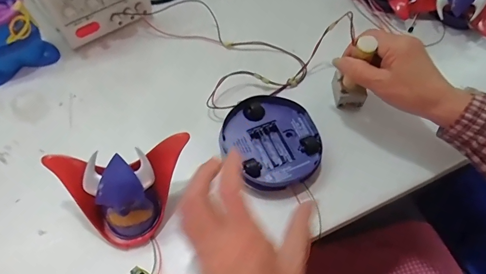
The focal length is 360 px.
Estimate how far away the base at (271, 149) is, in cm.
39.8
